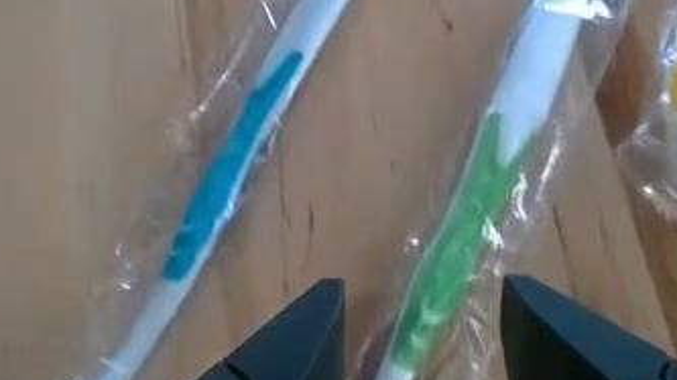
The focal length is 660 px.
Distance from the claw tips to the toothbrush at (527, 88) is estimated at 71 millimeters.
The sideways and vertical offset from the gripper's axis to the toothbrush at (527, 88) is 27 millimeters right and 22 millimeters up.
